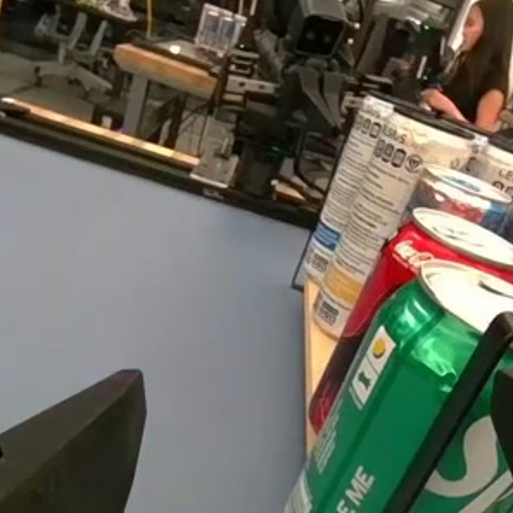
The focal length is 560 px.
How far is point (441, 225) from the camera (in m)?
0.248
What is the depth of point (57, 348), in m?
0.368
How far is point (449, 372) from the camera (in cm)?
15.1
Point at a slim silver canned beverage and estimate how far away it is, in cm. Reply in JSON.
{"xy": [353, 156], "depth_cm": 40.5}
